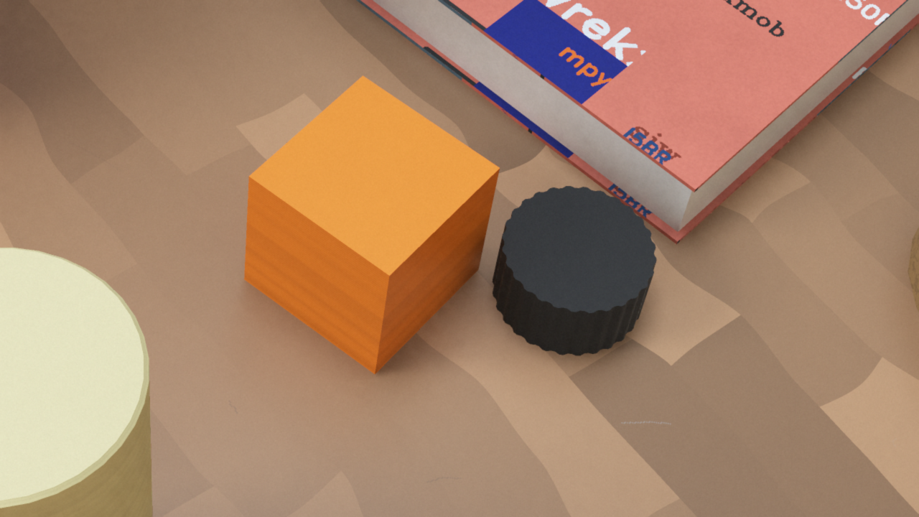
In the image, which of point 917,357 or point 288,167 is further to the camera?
point 917,357

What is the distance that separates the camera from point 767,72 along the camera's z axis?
42.3 cm

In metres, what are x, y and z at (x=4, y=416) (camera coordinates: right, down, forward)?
(-0.062, 0.022, 0.274)

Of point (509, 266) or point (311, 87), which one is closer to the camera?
point (509, 266)

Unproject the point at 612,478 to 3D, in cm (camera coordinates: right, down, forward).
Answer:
(2.9, 4.2, 38.3)

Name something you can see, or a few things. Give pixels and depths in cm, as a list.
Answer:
- block (367,222): 37.0 cm

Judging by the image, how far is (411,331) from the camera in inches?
15.51

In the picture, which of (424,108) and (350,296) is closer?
(350,296)

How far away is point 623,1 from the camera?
43.0 cm

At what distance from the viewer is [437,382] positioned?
1.284 ft

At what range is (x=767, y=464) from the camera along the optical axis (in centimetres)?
38.9

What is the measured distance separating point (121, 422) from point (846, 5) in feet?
0.73

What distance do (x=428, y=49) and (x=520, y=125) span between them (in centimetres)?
2.7

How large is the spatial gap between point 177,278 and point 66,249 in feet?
0.08

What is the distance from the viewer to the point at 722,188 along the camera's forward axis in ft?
1.39

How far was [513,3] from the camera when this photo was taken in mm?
426

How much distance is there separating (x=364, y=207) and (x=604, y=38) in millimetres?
80

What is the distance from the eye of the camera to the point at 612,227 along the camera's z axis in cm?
39.9
